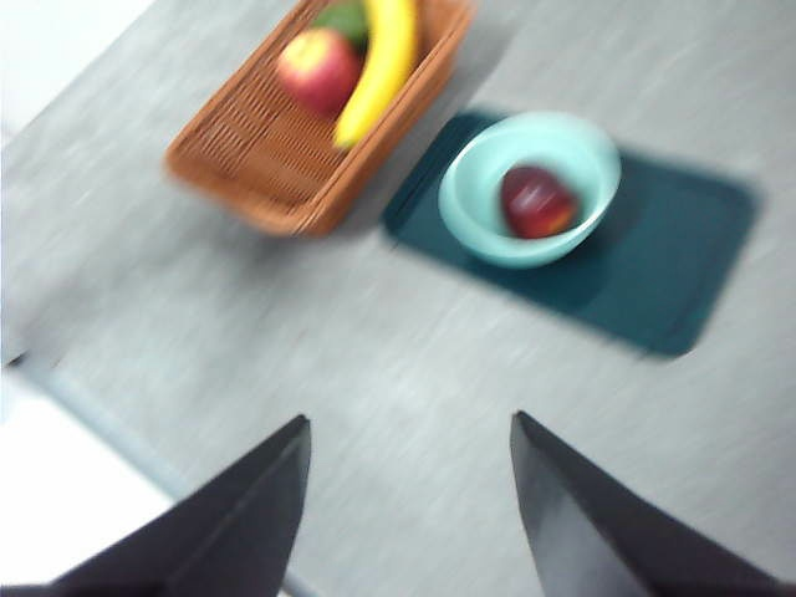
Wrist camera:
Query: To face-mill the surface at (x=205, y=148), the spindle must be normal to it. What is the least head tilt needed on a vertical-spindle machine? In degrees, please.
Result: Approx. 69 deg.
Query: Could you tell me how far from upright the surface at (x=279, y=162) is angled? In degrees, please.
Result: Approx. 89 deg.
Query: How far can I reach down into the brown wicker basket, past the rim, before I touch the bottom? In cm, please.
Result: Approx. 5.4 centimetres.
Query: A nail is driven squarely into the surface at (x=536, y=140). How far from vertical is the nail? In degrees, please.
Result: Approx. 61 deg.
